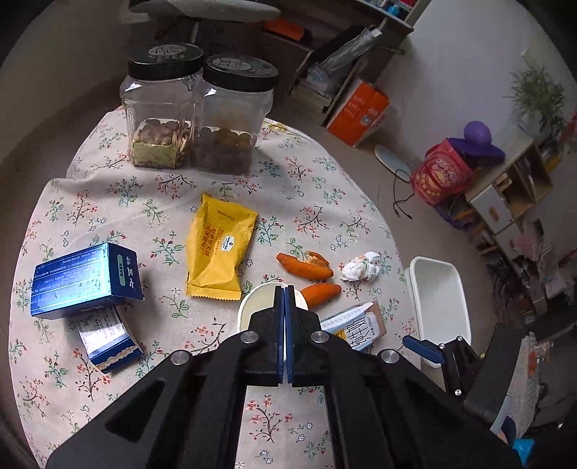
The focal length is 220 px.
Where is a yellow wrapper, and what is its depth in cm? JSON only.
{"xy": [221, 230], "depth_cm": 25.7}
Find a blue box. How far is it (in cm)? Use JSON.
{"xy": [95, 277], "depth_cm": 13.9}
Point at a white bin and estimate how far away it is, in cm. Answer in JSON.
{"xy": [433, 282], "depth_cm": 45.9}
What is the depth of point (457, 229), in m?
1.123
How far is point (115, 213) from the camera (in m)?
0.223
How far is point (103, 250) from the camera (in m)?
0.155
